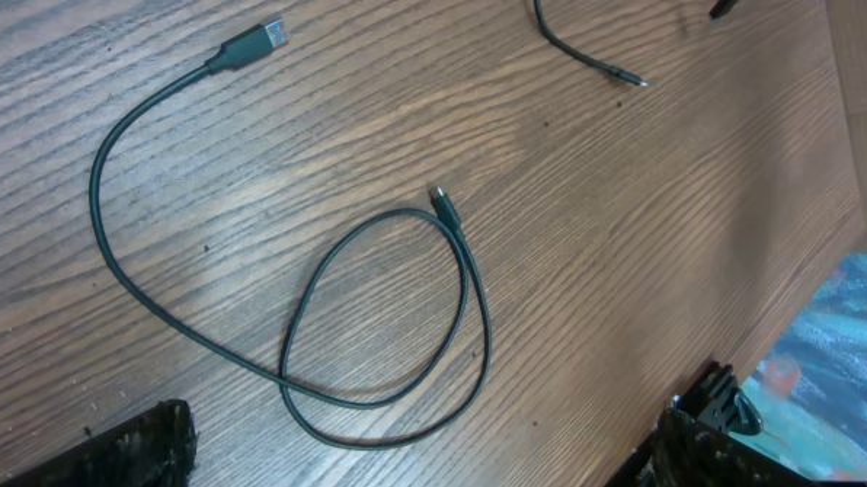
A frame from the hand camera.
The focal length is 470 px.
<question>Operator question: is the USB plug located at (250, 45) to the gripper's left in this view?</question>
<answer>Yes</answer>
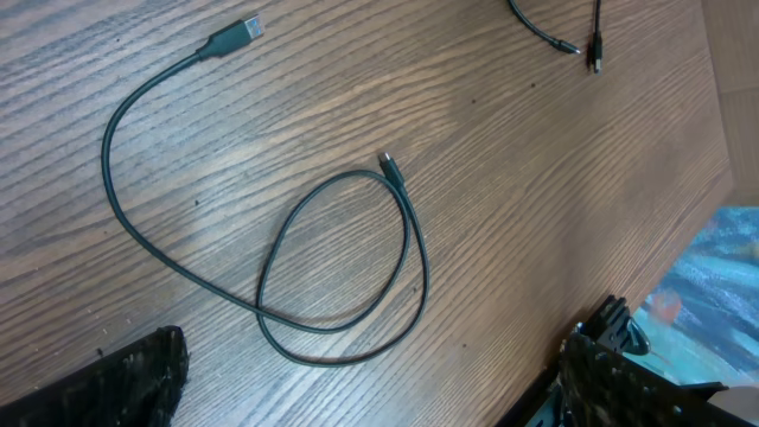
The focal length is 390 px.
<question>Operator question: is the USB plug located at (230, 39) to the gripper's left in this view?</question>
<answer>Yes</answer>
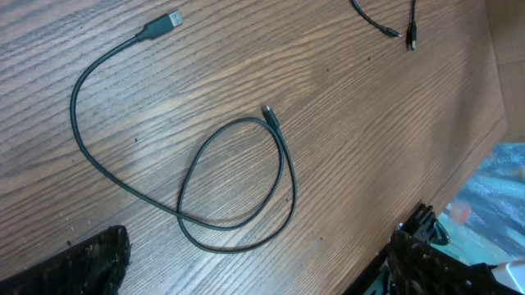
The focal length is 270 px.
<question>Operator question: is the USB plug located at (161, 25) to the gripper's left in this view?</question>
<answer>Yes</answer>
